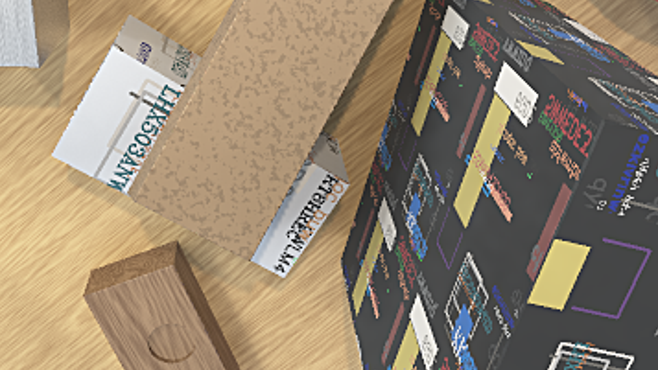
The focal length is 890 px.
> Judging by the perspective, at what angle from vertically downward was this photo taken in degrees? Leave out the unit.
23
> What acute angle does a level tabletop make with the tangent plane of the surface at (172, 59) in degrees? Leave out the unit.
90
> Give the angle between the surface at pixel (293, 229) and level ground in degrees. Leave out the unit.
0
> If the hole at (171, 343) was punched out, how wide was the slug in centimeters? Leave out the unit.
3
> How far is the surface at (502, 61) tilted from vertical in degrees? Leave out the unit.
0
